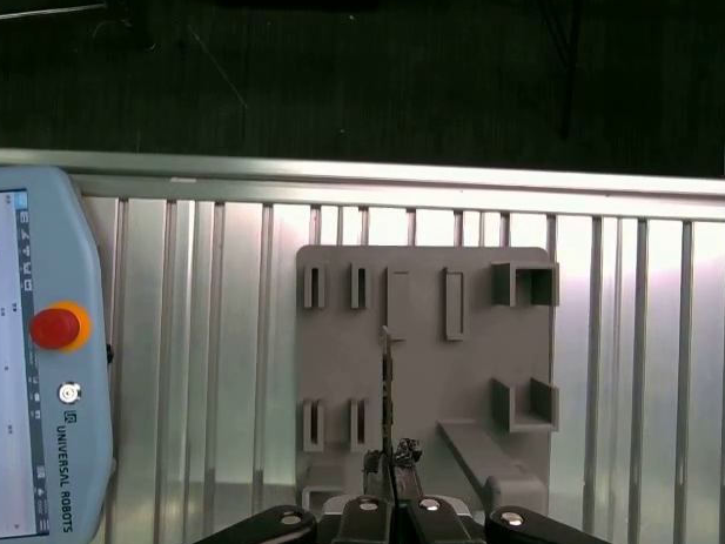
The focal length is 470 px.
depth reading for the spot at pixel column 546, row 59: 117.4cm
lens-to-spot at pixel column 66, row 333 distance: 32.2cm
the spot at pixel column 178, row 262 camera depth: 37.5cm
the spot at pixel column 489, row 469 depth from viewpoint: 27.2cm
the spot at pixel column 324, row 248 range from camera: 37.6cm
the spot at pixel column 430, row 98 depth (from camera): 116.1cm
the spot at pixel column 657, row 459–the spot at pixel column 430, row 98 distance: 97.7cm
the spot at pixel column 546, row 59 distance from the spot at pixel column 324, row 248: 107.5cm
